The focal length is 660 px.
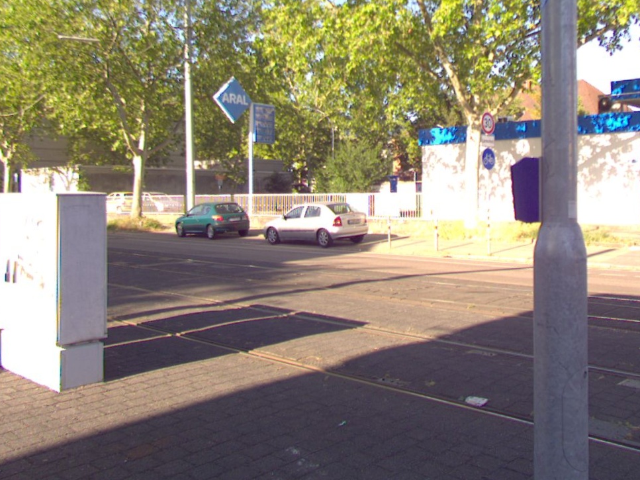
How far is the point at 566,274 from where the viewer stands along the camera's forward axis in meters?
12.4

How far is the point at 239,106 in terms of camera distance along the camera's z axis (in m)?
31.1

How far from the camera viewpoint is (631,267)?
14.4m

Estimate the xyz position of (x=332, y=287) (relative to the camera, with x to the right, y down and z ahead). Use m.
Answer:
(0.22, 0.69, 10.17)

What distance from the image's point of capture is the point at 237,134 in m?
56.6

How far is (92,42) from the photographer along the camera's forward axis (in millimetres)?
29779

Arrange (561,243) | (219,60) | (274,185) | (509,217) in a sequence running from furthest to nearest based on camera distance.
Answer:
(274,185) > (219,60) > (509,217) > (561,243)

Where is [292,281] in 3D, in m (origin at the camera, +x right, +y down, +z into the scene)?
(-0.42, 0.65, 11.11)

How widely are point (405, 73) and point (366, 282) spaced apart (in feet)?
49.3

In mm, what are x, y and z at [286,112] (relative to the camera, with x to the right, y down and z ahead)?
(-2939, -11352, 60094)

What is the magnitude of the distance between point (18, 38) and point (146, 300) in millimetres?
22934

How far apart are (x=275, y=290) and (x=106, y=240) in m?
4.94

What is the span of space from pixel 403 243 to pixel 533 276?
9.53 meters

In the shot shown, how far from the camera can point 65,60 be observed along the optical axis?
3206 cm

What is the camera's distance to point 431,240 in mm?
21610

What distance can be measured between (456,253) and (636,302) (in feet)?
33.8

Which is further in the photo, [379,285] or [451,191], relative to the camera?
[451,191]

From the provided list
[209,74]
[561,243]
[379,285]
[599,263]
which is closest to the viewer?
[379,285]

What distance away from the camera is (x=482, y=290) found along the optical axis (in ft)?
31.4

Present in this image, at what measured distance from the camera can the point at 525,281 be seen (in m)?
11.0

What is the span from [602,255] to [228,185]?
41.8 m

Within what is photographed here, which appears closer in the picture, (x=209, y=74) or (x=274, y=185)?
(x=209, y=74)

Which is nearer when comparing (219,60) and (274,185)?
(219,60)
